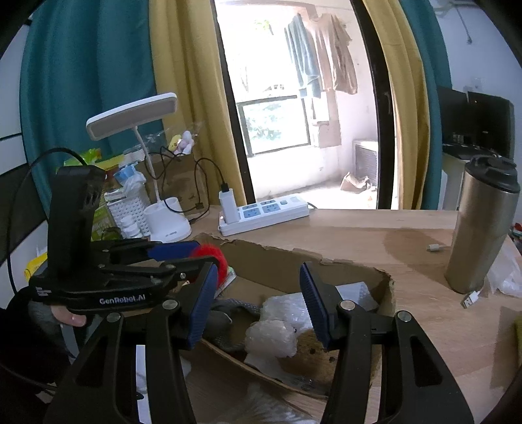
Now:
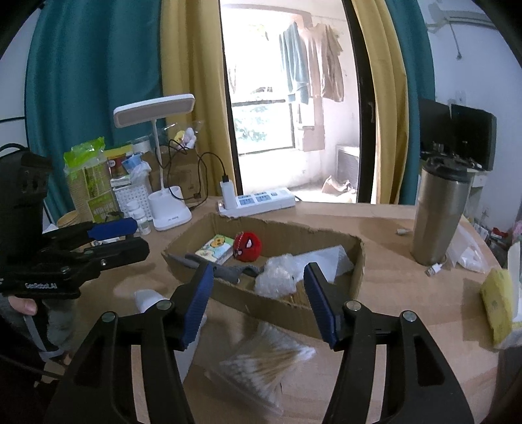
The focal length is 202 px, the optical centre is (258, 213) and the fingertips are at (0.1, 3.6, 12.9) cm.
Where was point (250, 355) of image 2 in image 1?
[233, 422]
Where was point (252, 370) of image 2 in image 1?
out of view
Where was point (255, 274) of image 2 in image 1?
[251, 316]
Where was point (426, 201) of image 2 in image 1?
[470, 215]
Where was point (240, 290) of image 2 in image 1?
[225, 359]
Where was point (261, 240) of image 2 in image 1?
[261, 271]
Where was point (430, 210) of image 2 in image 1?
[475, 228]
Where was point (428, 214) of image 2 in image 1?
[472, 233]
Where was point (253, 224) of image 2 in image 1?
[250, 251]
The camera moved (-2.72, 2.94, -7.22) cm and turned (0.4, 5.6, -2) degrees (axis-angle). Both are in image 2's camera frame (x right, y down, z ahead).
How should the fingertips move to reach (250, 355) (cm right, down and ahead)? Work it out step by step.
In image 1: (233, 422)
Lens distortion: too large to triangulate
Estimated depth ~ 15.8 cm
Right of the camera ~ -0.7 cm
Down from the camera ~ 13.6 cm
From the fingertips = (right, down, depth) - fingertips = (-0.7, 13.6, 15.8) - (0.1, 3.6, 12.9) = (-0.8, 10.0, 2.9) cm
Would closing now pinch that exact spot? no
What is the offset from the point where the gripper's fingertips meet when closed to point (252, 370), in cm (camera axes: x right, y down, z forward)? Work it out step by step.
In image 1: out of view, so can't triangulate
Estimated depth ~ 14.2 cm
Right of the camera ~ -0.5 cm
Down from the camera ~ 14.2 cm
From the fingertips = (right, down, depth) - fingertips = (-0.5, 14.2, 14.2) - (0.1, 3.6, 12.9) = (-0.6, 10.6, 1.3) cm
Would closing now pinch that exact spot? no
